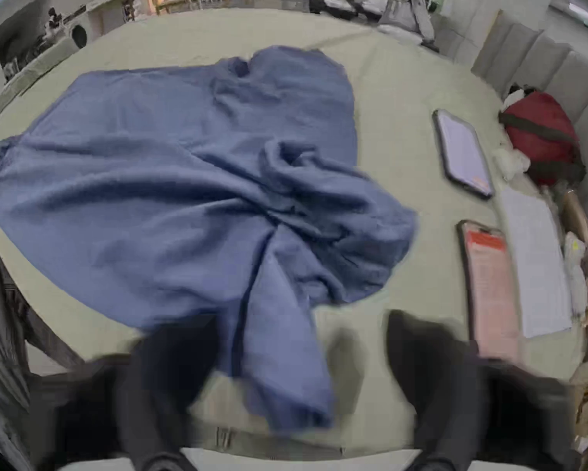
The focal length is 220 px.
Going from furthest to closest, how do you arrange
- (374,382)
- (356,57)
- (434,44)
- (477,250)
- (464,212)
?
1. (434,44)
2. (356,57)
3. (464,212)
4. (477,250)
5. (374,382)

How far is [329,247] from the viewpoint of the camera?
18.4 cm

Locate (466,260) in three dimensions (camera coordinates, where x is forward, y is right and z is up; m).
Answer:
(0.153, 0.151, -0.025)

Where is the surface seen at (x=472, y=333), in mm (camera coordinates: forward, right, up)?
(126, 141, -82)

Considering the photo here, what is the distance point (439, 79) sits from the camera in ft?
1.170

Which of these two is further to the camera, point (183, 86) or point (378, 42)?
point (378, 42)

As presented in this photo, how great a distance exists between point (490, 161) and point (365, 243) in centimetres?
27.1

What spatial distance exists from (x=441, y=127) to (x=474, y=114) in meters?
0.195

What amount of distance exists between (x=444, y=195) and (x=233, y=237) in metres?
0.211

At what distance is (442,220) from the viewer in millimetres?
173

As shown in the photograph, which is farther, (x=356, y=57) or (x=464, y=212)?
(x=356, y=57)

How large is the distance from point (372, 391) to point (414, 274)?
0.089m

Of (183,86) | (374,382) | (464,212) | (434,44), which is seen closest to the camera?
(374,382)

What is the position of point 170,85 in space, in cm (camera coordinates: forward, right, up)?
(28.3, -22.1, 25.5)

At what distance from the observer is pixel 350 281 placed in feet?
0.472

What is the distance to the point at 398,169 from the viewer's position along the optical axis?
0.193 metres

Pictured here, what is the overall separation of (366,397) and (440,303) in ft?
0.289

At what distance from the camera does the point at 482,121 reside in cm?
29.1

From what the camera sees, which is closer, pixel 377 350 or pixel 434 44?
pixel 377 350

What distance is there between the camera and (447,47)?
67.84 inches

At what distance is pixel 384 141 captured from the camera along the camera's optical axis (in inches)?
8.22

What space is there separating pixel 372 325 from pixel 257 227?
0.408 ft

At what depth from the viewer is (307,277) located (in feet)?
0.591
